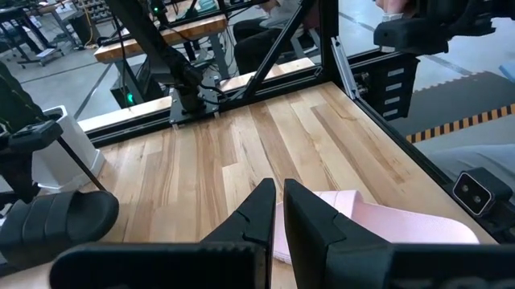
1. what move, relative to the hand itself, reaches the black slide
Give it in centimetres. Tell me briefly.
Move 28 centimeters left, 16 centimeters down and 21 centimeters forward.
